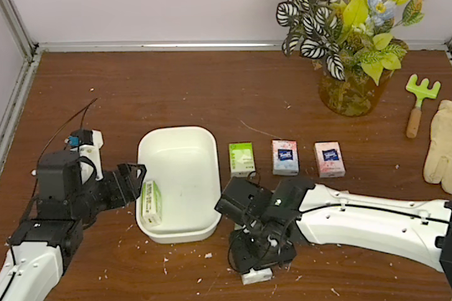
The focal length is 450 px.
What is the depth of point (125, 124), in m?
1.105
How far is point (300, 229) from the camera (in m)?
0.585
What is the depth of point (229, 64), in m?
1.168
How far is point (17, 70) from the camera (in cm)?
126.0
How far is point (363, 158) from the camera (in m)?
1.023
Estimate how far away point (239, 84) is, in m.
1.156
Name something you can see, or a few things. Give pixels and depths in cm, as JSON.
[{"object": "pink pocket tissue pack", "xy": [329, 154], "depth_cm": 98.4}, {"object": "green edge tissue pack", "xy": [151, 203], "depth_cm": 89.1}, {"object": "white plastic storage box", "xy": [179, 195], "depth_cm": 95.5}, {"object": "potted artificial plant", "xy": [354, 43], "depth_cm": 93.0}]
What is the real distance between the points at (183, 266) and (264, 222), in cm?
31.6
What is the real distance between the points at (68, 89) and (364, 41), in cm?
72.9
